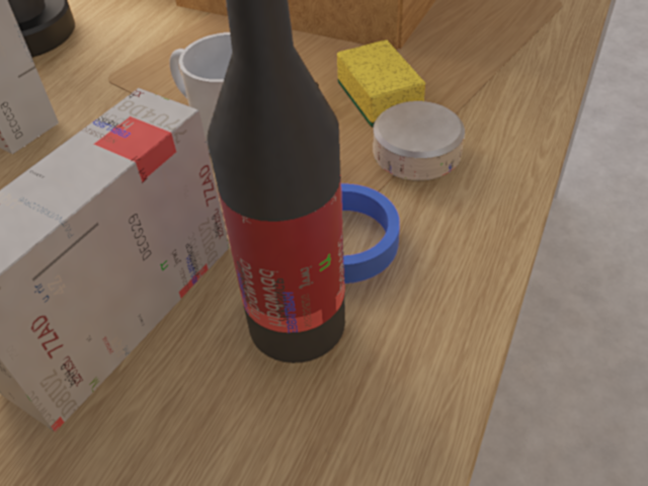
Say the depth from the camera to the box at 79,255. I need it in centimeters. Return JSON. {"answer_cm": 40.7}
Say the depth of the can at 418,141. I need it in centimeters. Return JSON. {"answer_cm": 59.3}
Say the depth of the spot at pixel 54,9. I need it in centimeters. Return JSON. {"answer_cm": 80.2}
